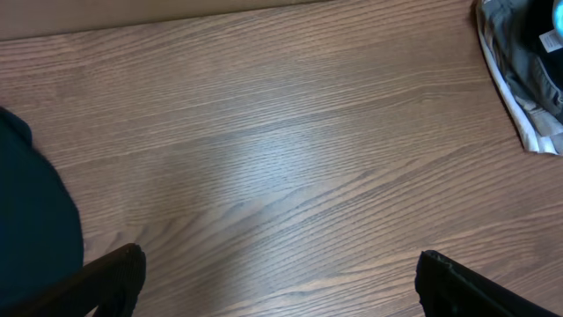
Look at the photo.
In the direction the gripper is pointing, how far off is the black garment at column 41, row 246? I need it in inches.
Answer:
I'd say 6.6 in.
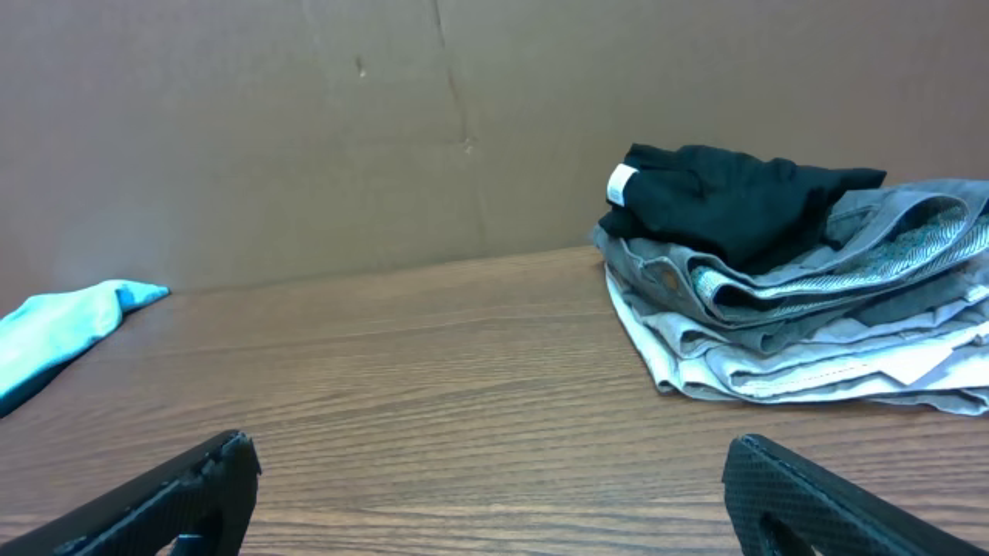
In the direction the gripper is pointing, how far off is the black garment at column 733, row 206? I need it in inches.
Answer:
I'd say 11.3 in.
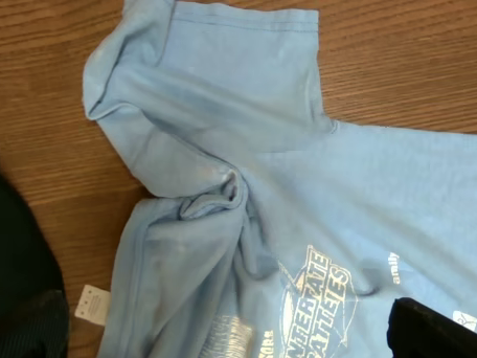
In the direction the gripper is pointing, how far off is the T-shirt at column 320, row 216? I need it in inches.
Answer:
I'd say 6.3 in.
